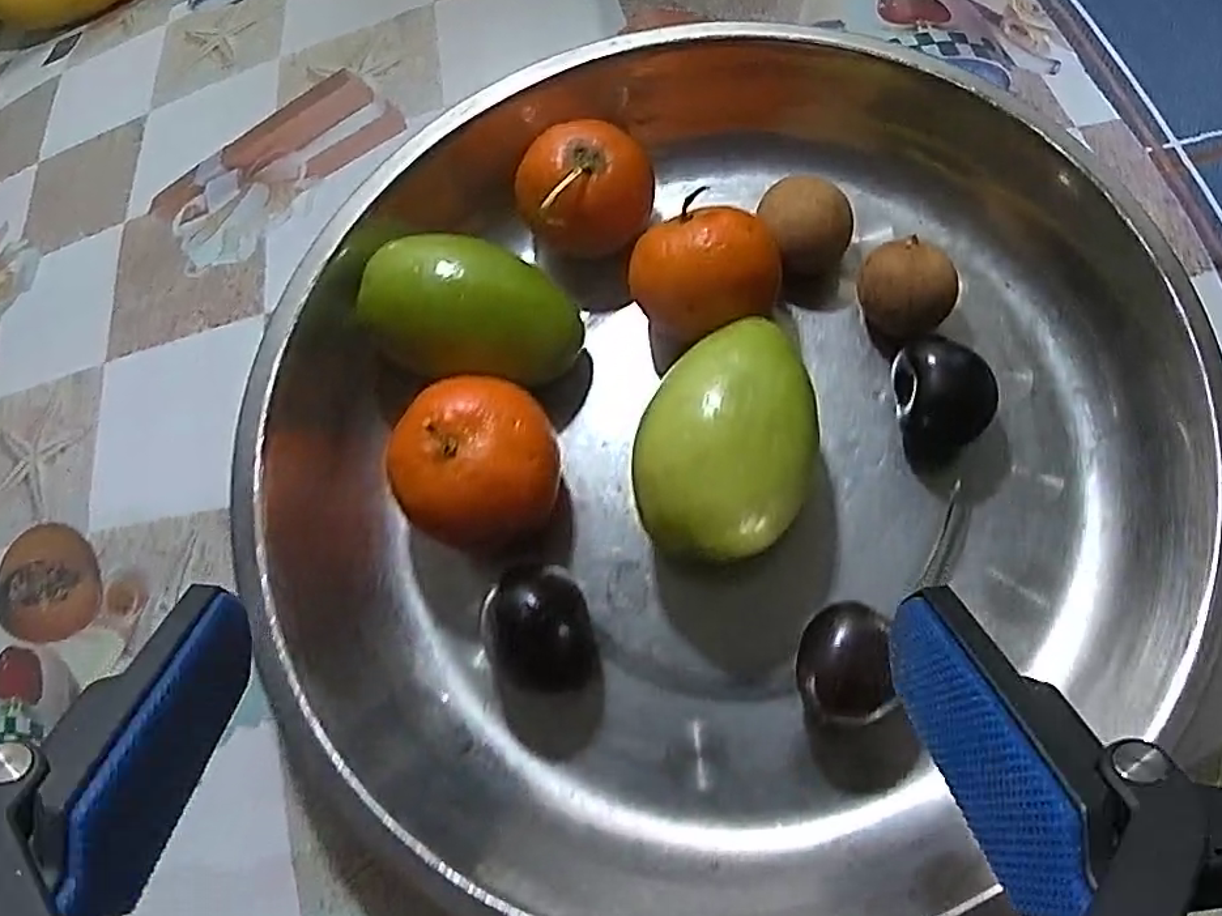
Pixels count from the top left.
(1) Is the green pear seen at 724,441 too wide to fit between gripper fingers that open to 1 inch?
Solution: yep
(2) With respect to the picture, does the round stainless-steel tray seen at 659,830 head down or up to reach the green pear?
Solution: up
